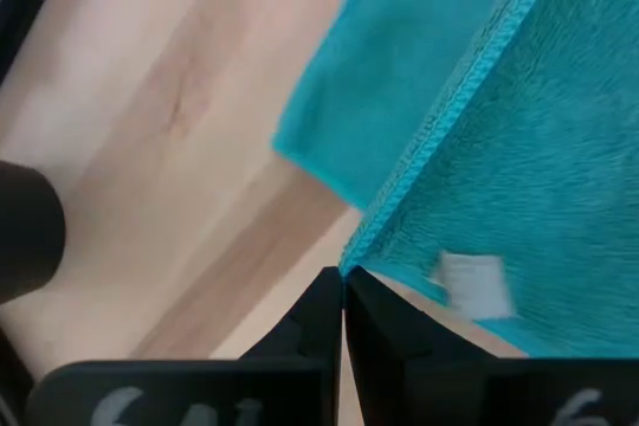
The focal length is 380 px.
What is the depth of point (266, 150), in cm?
18.2
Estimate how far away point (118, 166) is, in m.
0.216
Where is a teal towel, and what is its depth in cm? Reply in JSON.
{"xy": [533, 182], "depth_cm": 13.3}
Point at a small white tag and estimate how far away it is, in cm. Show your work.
Position in the image: (470, 273)
Edges: (475, 256), (475, 318)
Span in the image = 318 − 256 = 62 px
Real span ≈ 2.3 cm
Distance = focal length × real span / span in the image = 380 × 2.3 / 62 = 14.1 cm
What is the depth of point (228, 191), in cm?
19.1
